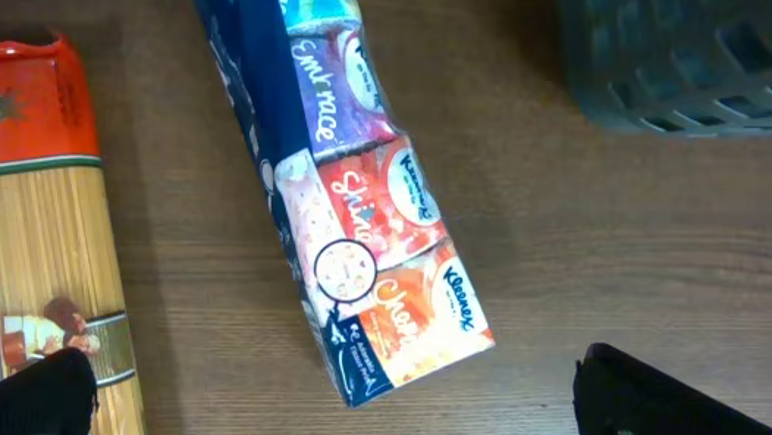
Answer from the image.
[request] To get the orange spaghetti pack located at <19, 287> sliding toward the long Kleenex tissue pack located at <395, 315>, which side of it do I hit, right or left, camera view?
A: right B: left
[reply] B
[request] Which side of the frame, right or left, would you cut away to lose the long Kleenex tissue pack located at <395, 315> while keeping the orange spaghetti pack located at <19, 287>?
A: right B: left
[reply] A
